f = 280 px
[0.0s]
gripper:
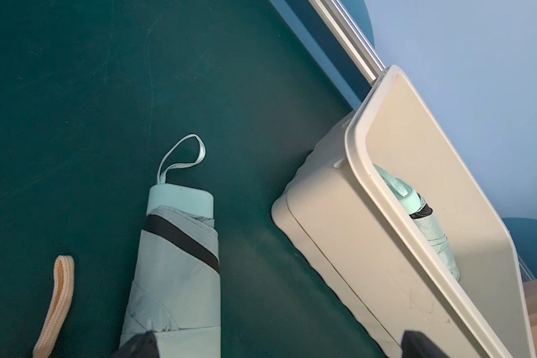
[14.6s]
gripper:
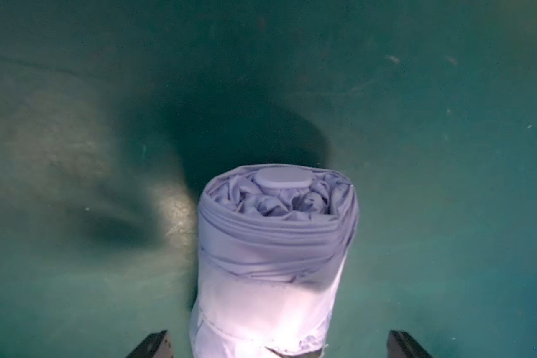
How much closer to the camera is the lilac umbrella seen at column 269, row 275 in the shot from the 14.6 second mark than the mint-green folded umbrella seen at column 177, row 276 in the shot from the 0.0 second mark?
100mm
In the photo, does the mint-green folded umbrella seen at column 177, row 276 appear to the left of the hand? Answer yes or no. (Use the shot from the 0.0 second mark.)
yes
